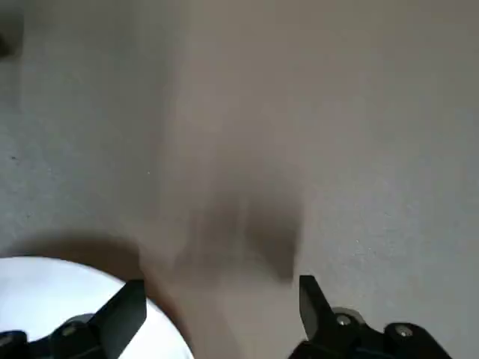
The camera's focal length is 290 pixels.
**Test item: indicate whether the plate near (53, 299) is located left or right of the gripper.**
left

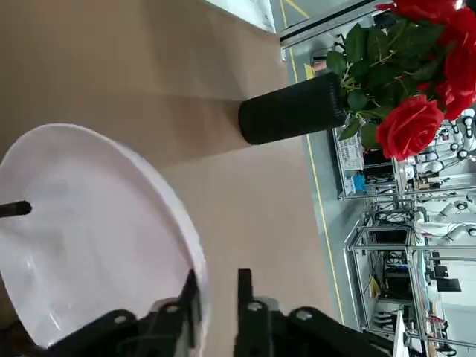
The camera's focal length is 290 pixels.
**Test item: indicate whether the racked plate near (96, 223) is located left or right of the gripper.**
left

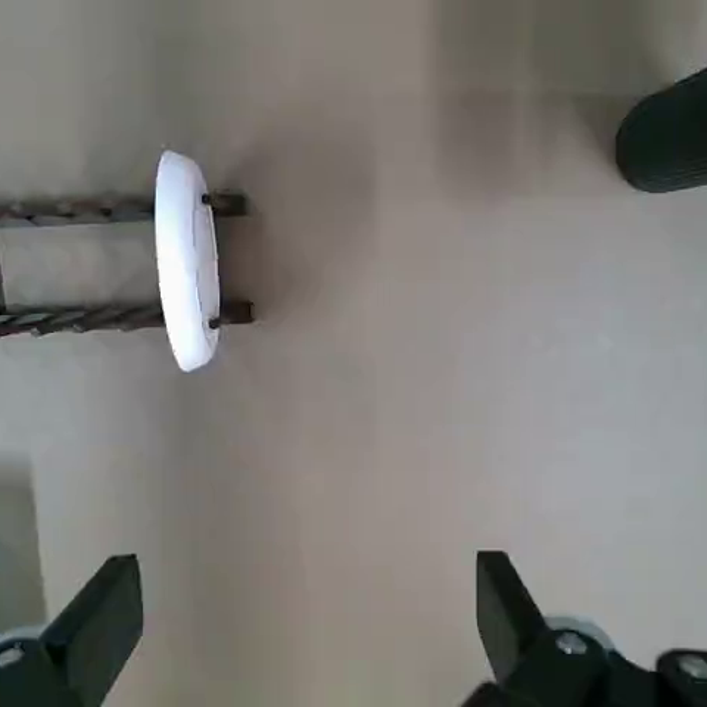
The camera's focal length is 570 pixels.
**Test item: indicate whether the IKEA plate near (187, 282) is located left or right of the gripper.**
left

